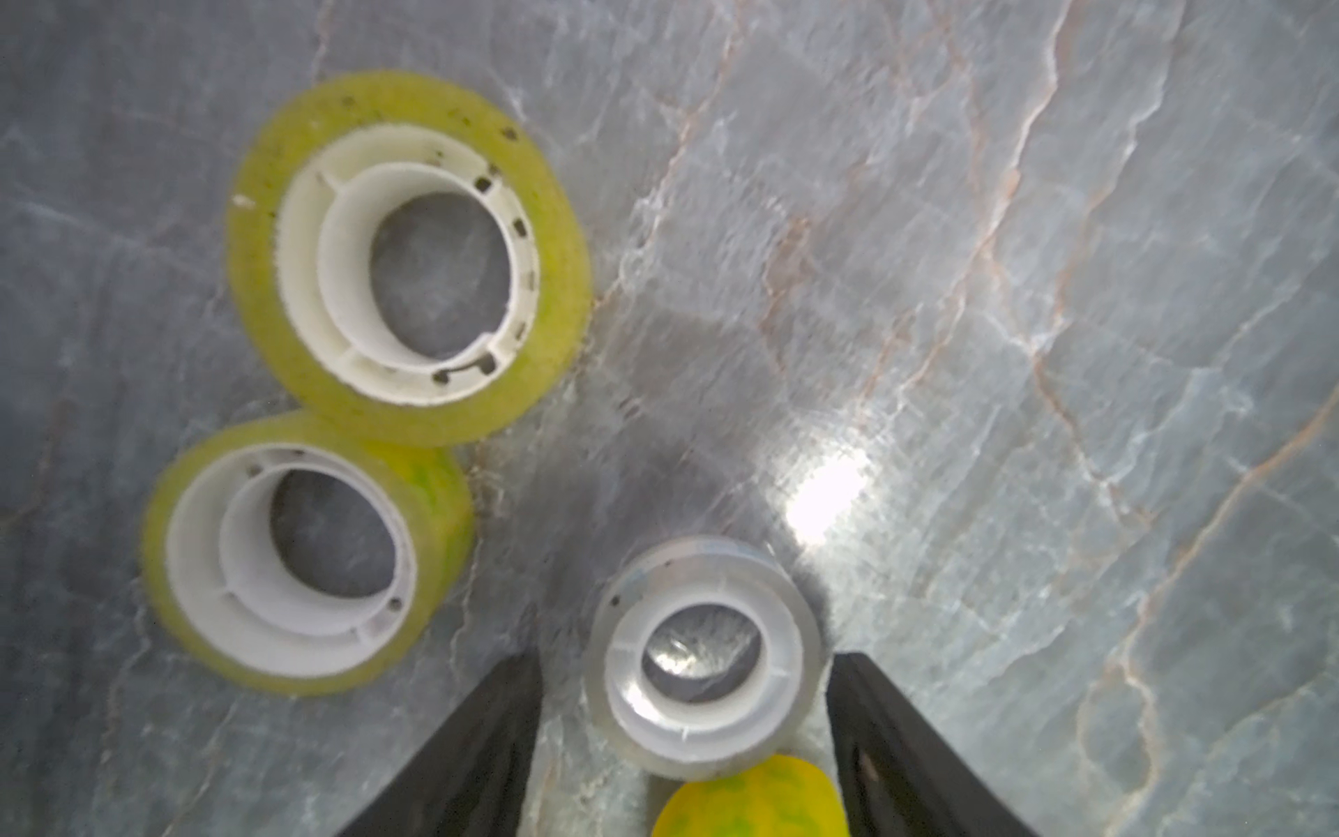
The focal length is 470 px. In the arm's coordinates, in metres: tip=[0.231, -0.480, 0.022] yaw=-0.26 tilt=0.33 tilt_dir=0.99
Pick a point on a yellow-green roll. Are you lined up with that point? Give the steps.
Yellow-green roll: pixel (750, 797)
Going straight down, the gripper lands at: (674, 664)
Offset right in the picture ≈ 0.014 m
Offset up in the picture ≈ -0.023 m
Picture right, in the arm's axes = (cos(yaw), sin(yaw)) = (cos(-0.26), sin(-0.26)) = (0.966, -0.257)
Picture up, in the arm's axes = (-sin(yaw), cos(yaw)) = (0.257, 0.966)
Move = offset right * picture right + offset up * picture up = 0.014 * (0.966, -0.257) + (-0.023) * (0.257, 0.966) = (0.008, -0.026) m
New position = tip + move = (0.231, -0.480) + (0.008, -0.026) = (0.239, -0.506) m
Distance to move = sqrt(0.008^2 + (-0.026)^2) = 0.027 m
Lined up (within 0.02 m)? 0.027 >= 0.02, so no
